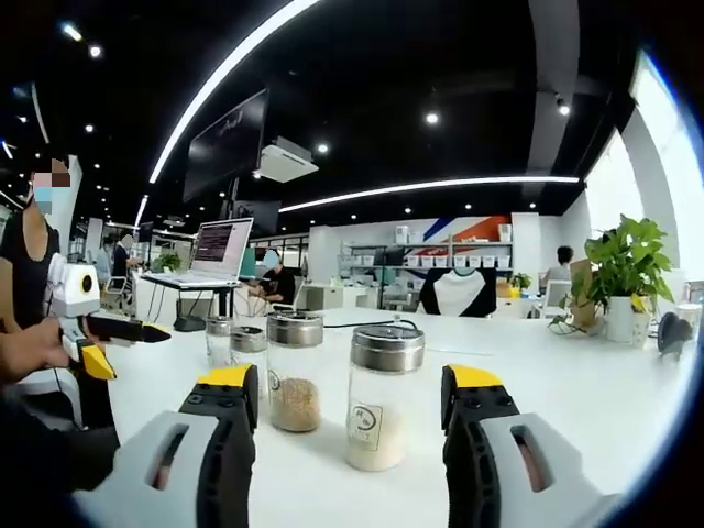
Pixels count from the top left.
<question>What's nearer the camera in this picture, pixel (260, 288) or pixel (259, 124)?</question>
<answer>pixel (259, 124)</answer>
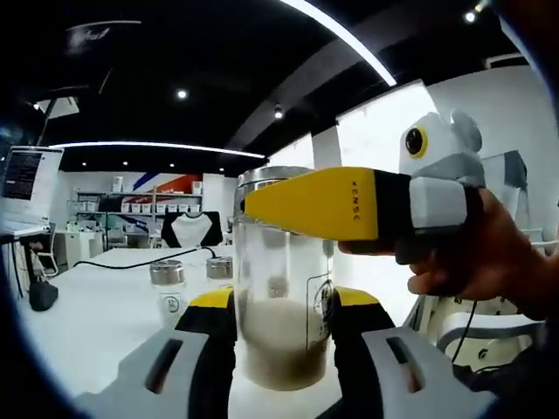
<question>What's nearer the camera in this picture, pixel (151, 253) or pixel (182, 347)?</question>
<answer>pixel (182, 347)</answer>
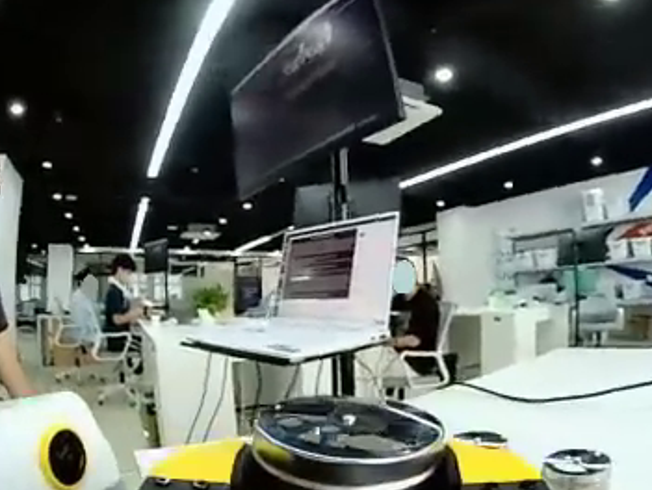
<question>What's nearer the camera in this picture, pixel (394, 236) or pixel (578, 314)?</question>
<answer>pixel (394, 236)</answer>
